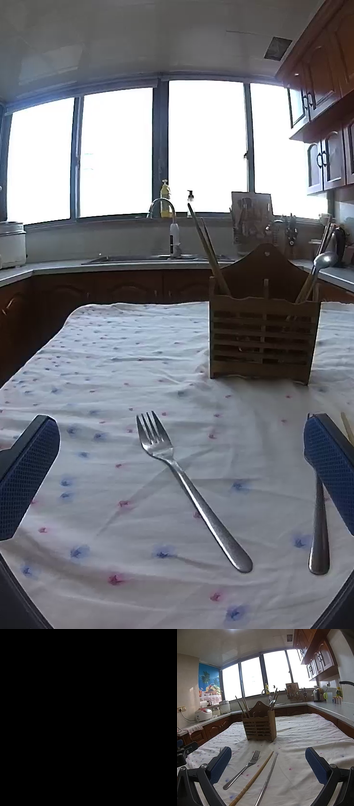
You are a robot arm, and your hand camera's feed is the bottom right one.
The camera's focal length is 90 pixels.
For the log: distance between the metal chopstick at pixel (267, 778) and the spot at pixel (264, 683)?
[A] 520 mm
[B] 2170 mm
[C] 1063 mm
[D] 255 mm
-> B
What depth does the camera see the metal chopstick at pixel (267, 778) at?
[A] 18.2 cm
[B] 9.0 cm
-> A
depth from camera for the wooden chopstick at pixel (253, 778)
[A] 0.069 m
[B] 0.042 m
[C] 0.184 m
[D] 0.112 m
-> C
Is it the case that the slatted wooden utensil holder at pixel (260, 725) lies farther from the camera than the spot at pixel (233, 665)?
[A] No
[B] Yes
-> A
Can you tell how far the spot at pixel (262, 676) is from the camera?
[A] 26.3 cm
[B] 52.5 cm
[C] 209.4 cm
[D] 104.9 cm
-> C
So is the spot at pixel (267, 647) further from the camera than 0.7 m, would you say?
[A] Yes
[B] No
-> A
